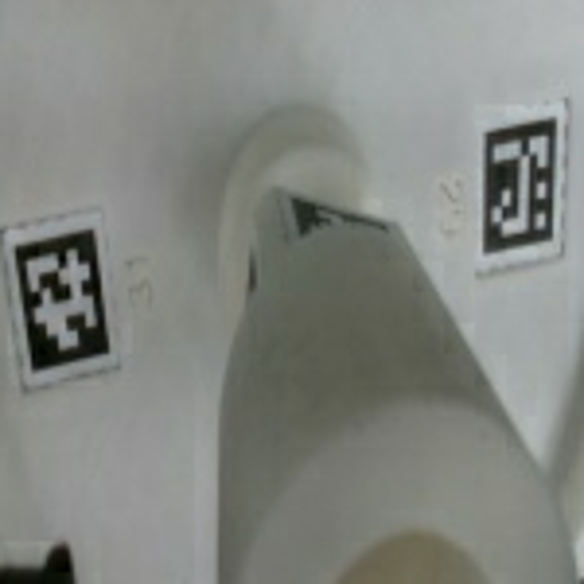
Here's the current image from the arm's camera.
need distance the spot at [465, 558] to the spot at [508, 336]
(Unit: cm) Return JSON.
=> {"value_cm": 12.2}
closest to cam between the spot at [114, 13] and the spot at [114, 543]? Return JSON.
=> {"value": "spot at [114, 13]"}
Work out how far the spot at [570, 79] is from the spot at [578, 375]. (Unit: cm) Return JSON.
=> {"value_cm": 5.3}
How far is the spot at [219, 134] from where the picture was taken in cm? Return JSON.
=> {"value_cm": 16.5}
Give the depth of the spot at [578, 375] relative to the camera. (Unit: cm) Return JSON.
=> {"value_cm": 19.2}
